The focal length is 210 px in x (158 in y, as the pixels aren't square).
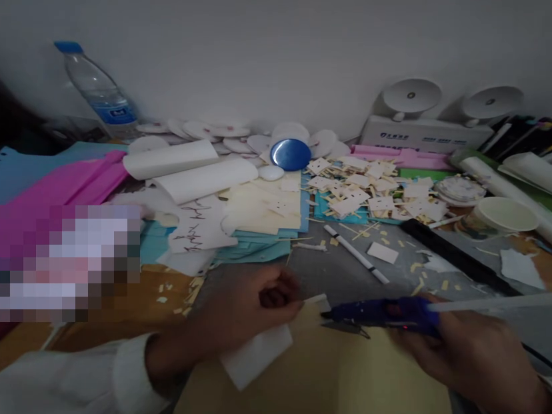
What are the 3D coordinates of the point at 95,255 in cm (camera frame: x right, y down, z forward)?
(-22.3, 7.9, 29.5)

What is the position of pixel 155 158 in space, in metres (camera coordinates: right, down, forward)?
(-0.208, -0.114, 0.394)

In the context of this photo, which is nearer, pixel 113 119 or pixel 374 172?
pixel 374 172

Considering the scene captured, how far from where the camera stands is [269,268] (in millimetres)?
240

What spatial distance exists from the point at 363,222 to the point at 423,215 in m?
0.11

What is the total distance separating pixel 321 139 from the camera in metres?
0.41

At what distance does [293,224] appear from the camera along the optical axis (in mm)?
327

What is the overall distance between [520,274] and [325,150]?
0.40 meters

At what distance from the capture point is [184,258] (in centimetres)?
30.7

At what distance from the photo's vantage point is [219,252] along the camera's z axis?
306 mm

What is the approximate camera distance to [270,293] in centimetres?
25.9

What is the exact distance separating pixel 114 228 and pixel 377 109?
19.70 inches

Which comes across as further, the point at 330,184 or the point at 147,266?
the point at 330,184

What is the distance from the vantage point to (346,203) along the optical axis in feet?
1.11

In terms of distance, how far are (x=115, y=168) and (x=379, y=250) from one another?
0.49 metres

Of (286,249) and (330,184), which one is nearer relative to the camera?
(286,249)

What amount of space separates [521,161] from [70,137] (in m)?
0.89

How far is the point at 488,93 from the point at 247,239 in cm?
49.8

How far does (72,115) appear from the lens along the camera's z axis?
0.54m

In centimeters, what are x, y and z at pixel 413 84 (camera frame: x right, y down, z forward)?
(23.6, -27.8, 33.1)

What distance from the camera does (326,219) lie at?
344 millimetres
